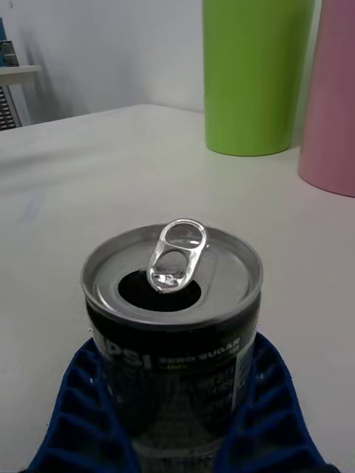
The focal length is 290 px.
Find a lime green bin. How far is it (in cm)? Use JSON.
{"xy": [254, 64], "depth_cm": 39.5}
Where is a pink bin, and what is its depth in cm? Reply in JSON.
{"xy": [328, 146], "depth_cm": 32.5}
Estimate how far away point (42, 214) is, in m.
0.346
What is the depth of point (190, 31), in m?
0.678
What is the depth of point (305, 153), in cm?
36.3
